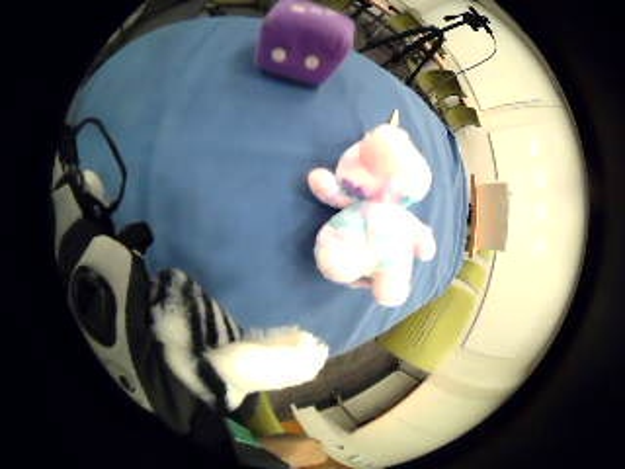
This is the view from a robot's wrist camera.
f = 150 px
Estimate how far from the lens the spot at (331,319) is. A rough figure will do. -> approx. 14 cm
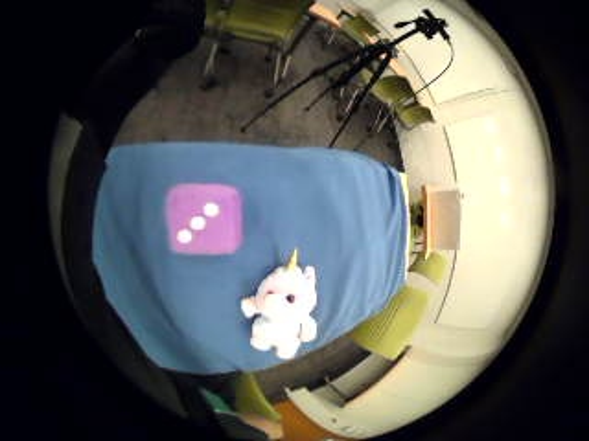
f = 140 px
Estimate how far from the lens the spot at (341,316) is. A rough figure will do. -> approx. 28 cm
